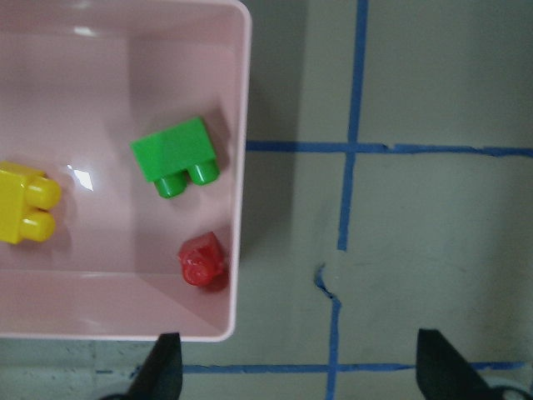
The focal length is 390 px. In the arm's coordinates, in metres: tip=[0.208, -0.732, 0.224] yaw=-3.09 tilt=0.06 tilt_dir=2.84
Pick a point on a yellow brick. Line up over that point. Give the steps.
Yellow brick: pixel (28, 193)
Where the gripper would land: (268, 229)
Gap right in the picture ≈ -0.208 m
Gap up in the picture ≈ 0.046 m
Picture right, in the arm's axes = (cos(yaw), sin(yaw)) = (cos(-3.09), sin(-3.09)) = (-0.999, -0.052)
Picture up, in the arm's axes = (-sin(yaw), cos(yaw)) = (0.052, -0.999)
Move = gap right × picture right + gap up × picture up = -0.208 × (-0.999, -0.052) + 0.046 × (0.052, -0.999) = (0.210, -0.035) m
New position = tip + move = (0.208, -0.732) + (0.210, -0.035) = (0.418, -0.767) m
Distance to move = √(0.210² + (-0.035)²) = 0.213 m
Already lined up (within 0.02 m)? 0.213 ≥ 0.02, so no
